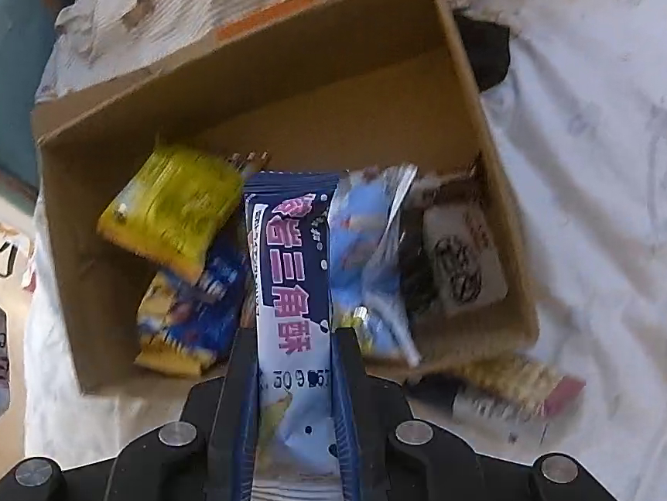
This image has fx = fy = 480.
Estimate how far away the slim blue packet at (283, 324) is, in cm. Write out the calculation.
Real size ≈ 1.7 cm
Endpoints: (256, 324), (331, 324)
Size in pixels = 331 - 256 = 75 px
Distance from the camera = focal length × real size / size in pixels = 480 × 1.7 / 75 = 10.9 cm
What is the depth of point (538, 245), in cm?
26.7
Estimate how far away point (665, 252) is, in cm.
21.8
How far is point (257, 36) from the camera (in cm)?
23.9
